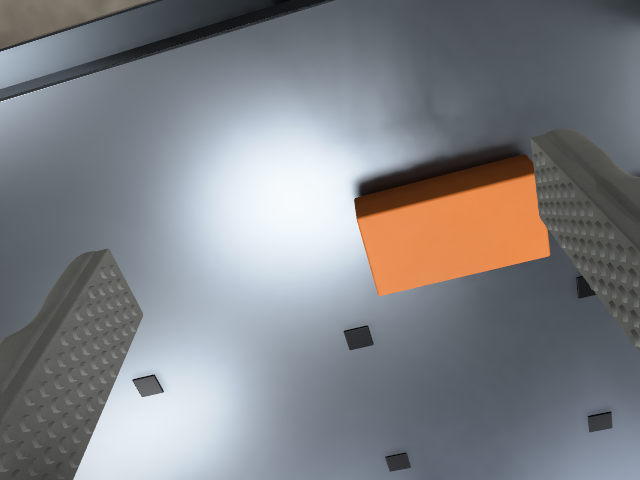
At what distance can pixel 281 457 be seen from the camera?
0.58m

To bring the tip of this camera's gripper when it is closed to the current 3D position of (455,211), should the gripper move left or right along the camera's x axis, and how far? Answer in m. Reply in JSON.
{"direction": "right", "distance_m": 0.095}

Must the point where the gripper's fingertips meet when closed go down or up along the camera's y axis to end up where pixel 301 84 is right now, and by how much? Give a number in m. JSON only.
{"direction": "up", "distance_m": 0.105}

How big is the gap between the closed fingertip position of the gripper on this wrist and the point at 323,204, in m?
0.30

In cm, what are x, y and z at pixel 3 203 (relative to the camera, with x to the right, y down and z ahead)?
(-24.0, -2.8, 44.4)

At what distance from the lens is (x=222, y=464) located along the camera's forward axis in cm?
58.5

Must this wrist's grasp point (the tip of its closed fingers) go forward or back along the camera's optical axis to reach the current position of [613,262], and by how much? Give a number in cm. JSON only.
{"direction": "back", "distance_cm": 4.5}

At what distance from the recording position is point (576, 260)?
0.397 feet

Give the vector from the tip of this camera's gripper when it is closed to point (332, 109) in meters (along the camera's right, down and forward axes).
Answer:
(0.008, -0.090, 0.265)

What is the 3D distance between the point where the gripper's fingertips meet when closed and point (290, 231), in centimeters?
31.3

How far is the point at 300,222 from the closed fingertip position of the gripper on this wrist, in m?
0.31

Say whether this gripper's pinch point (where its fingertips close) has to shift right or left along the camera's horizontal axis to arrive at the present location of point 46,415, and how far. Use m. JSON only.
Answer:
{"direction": "left", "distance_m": 0.051}

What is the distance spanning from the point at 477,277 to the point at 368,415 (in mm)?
175

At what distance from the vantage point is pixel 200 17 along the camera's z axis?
438 mm

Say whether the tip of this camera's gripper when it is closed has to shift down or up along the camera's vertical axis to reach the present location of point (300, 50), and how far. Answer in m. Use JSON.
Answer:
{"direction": "up", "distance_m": 0.125}

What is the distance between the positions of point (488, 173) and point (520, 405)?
0.825ft

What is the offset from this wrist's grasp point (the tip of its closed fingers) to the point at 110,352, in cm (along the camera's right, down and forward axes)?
(-4.9, 2.8, -1.0)

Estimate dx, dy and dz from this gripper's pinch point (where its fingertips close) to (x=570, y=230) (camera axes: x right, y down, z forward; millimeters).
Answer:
(51, 0, -25)

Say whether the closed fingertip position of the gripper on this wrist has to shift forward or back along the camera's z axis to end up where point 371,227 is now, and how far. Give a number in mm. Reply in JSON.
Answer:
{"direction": "forward", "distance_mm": 271}

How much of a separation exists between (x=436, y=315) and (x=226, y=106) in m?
0.24
